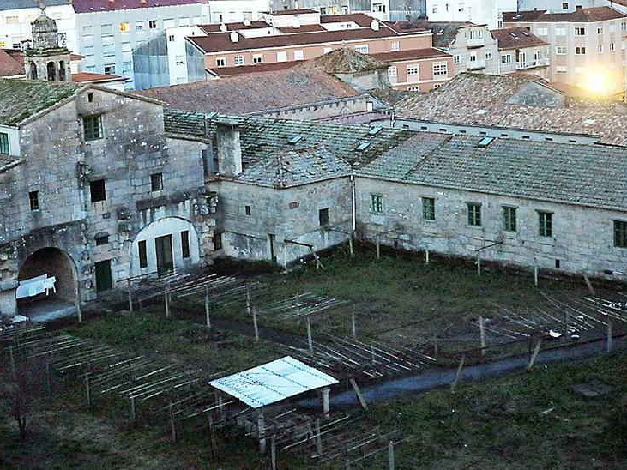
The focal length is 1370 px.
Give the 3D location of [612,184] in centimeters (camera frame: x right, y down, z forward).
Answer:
(944, -158, 4381)

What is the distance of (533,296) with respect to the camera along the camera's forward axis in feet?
141

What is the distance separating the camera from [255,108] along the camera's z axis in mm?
66503

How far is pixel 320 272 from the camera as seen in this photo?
4734cm

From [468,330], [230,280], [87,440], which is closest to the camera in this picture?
[87,440]

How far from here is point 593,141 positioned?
188 feet

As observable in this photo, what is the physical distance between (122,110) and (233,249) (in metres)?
7.23

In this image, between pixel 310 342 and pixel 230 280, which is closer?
pixel 310 342

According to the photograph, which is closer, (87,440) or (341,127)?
(87,440)

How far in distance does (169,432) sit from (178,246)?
16230 millimetres

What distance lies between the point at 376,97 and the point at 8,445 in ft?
138

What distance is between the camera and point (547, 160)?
46050 mm

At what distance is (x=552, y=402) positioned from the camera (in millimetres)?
33763

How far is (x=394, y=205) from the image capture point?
4877 cm

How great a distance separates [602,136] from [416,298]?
17.1 metres

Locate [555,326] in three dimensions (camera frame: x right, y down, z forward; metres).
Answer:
(6.90, 2.61, 39.57)

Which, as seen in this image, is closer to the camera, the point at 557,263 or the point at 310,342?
the point at 310,342

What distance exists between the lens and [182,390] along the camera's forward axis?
116 ft

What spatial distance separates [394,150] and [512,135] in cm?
1303

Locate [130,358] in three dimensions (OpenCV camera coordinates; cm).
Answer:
(-513, 348, 3840)

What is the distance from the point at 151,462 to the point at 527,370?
10438 mm

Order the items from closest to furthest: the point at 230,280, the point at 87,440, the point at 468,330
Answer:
1. the point at 87,440
2. the point at 468,330
3. the point at 230,280

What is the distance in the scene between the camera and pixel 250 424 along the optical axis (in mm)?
32216
